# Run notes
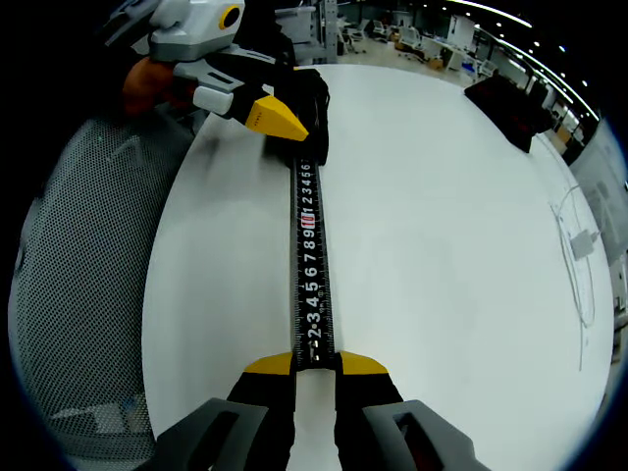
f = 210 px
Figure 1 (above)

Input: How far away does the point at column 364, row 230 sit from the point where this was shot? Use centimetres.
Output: 15.7 centimeters
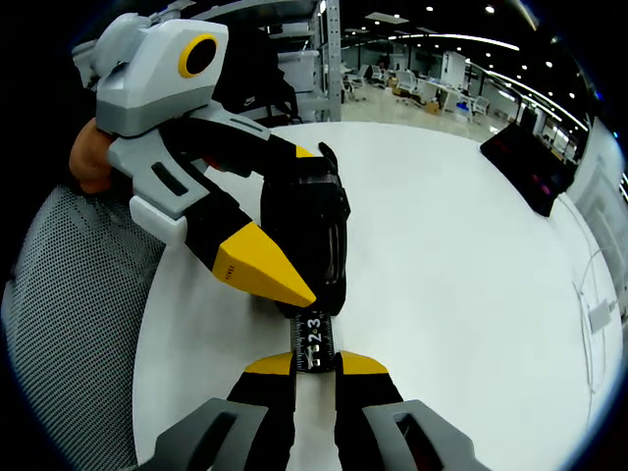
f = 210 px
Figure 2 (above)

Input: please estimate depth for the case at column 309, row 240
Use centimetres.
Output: 10.9 centimeters
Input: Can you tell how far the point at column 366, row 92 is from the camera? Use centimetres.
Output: 299.0 centimeters
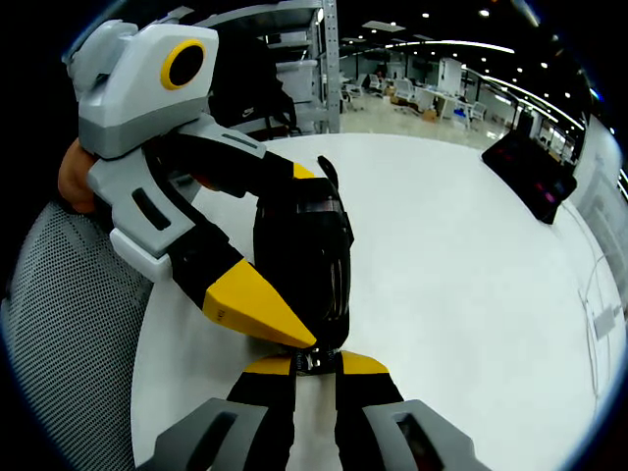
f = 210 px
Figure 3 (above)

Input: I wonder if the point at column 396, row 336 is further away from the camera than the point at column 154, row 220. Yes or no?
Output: Yes
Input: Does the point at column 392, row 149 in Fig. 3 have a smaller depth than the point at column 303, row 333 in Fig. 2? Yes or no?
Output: No
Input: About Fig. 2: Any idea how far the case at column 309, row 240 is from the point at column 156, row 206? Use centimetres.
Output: 7.8 centimeters
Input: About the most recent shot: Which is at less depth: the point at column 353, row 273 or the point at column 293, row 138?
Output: The point at column 353, row 273
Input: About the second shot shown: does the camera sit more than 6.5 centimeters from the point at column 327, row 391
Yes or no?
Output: Yes
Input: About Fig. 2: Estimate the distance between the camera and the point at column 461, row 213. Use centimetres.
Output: 19.1 centimeters
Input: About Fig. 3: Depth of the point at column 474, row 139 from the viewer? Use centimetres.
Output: 223.1 centimeters
